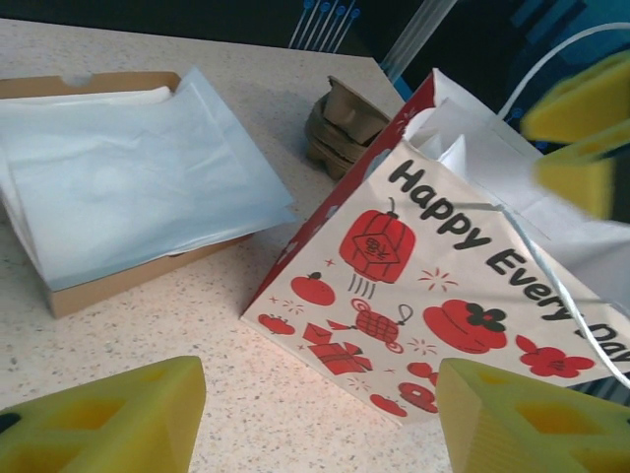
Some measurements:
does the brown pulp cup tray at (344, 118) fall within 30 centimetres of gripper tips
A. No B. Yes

A.

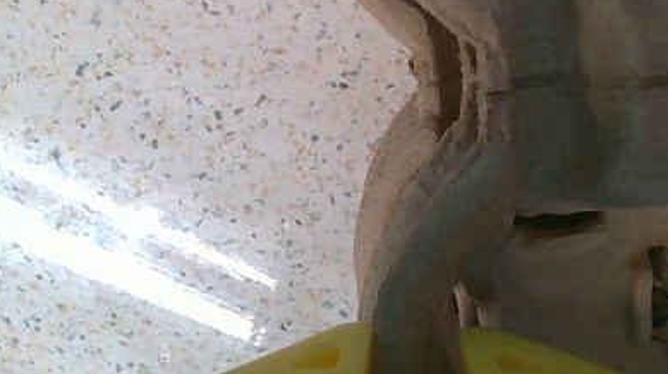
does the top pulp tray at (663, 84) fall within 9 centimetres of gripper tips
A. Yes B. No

A.

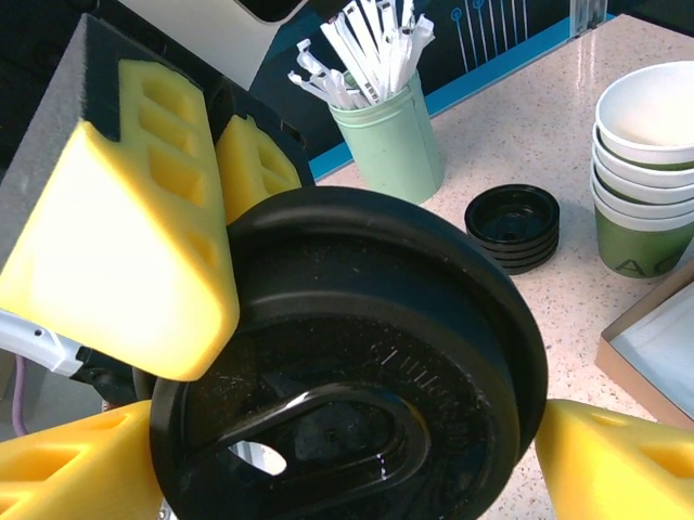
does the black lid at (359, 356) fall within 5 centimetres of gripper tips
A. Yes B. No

A.

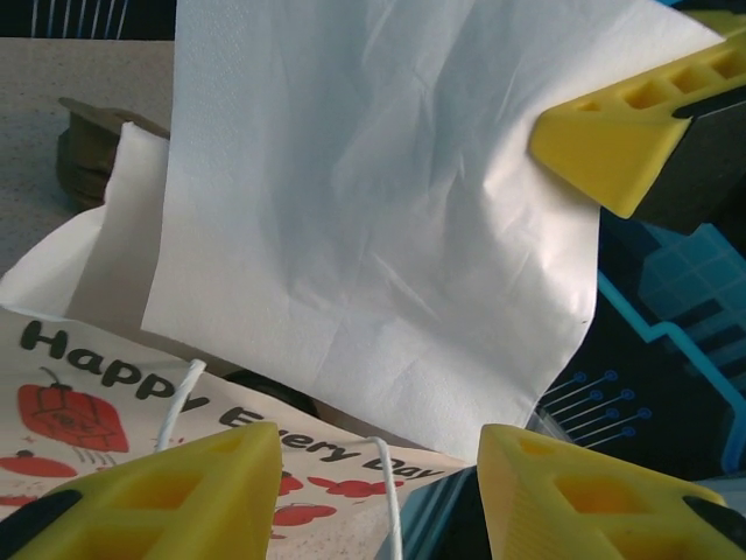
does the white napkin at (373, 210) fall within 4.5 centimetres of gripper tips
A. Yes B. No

B.

